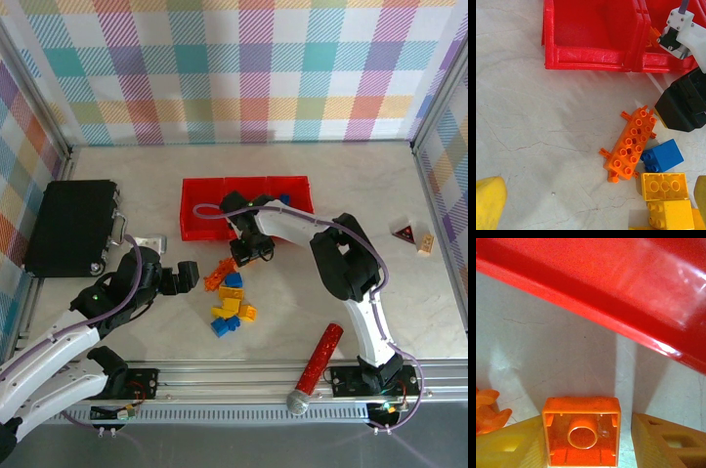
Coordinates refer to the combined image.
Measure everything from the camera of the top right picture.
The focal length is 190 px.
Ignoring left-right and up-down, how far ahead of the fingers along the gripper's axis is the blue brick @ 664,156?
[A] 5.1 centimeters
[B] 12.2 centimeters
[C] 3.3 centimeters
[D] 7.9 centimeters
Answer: [B]
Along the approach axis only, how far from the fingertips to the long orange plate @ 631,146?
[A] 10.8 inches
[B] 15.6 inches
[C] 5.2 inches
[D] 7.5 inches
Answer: [C]
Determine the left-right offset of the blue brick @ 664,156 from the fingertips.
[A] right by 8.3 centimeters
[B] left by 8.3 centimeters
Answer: [A]
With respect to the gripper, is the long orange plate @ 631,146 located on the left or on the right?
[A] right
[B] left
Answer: [A]
